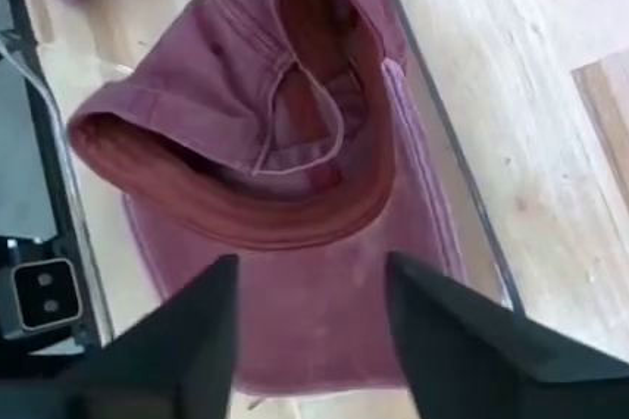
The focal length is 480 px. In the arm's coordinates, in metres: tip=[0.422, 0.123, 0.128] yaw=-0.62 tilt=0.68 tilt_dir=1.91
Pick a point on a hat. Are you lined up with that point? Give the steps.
Hat: at (263, 127)
Spot straight below the gripper: (458, 243)
Error right in the image ≈ -0.090 m
Error up in the image ≈ 0.057 m
Image right, in the arm's axes = (cos(yaw), sin(yaw)) = (cos(-0.62), sin(-0.62)) = (0.814, -0.581)
Image up, in the arm's axes = (-sin(yaw), cos(yaw)) = (0.581, 0.814)
Move = error right × image right + error up × image up = -0.090 × (0.814, -0.581) + 0.057 × (0.581, 0.814) = (-0.040, 0.099) m
New position = tip + move = (0.422, 0.123) + (-0.040, 0.099) = (0.382, 0.222) m
Length of the move = √((-0.040)² + 0.099²) = 0.107 m
Lined up (within 0.02 m)? 0.107 ≥ 0.02, so no
